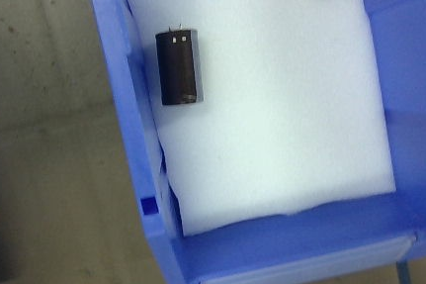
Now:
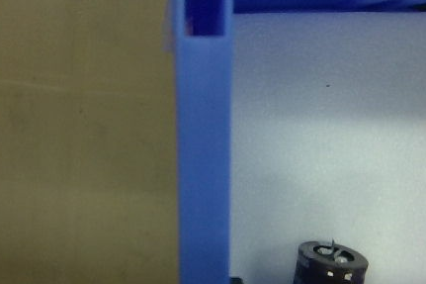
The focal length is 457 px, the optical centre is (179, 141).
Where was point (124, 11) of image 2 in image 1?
out of view
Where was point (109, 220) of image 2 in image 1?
out of view
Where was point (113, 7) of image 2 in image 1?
out of view
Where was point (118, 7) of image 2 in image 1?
out of view
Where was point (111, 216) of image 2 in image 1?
out of view
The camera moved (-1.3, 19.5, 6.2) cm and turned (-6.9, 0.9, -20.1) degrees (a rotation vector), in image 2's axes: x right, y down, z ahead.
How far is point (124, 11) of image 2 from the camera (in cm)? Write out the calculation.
Same point in image 1: out of view, so can't triangulate
Estimated depth ≈ 34.9 cm
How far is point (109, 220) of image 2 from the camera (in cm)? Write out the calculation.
Same point in image 1: out of view, so can't triangulate
Estimated depth ≈ 39.1 cm
